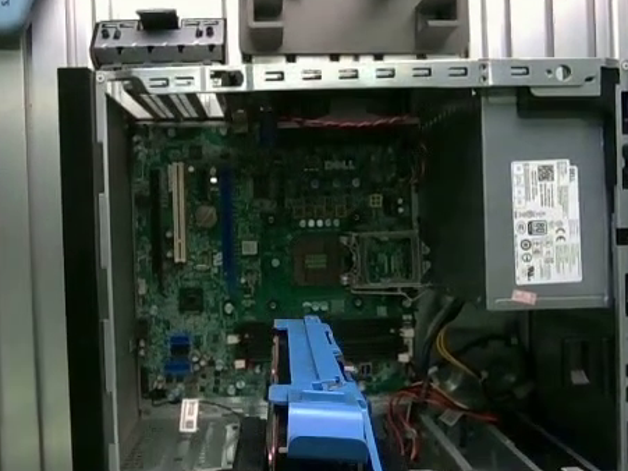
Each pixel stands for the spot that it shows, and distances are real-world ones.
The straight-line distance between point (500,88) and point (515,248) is ten centimetres.
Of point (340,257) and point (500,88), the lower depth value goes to point (500,88).
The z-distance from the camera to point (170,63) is thirty-six centimetres.
